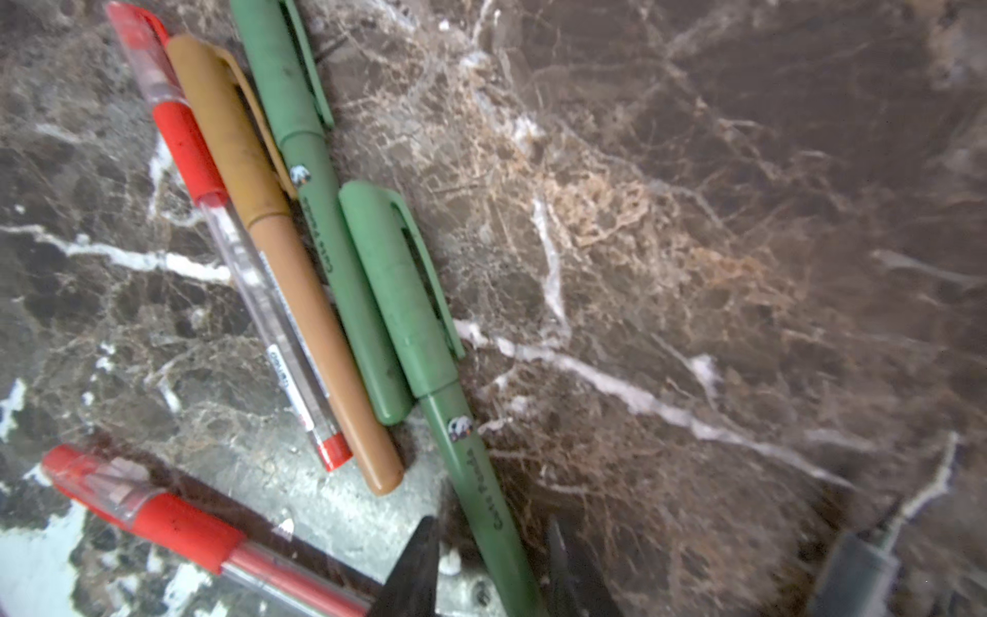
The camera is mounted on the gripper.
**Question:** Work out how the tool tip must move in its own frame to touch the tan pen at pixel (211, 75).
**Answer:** Left 0.087 m, then up 0.100 m, then forward 0.056 m.

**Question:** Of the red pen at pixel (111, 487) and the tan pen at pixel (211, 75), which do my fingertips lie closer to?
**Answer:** The red pen.

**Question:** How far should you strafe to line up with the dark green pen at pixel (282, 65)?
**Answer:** Left 0.064 m.

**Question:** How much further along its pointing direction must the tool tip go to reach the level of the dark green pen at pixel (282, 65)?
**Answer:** 0.054 m.

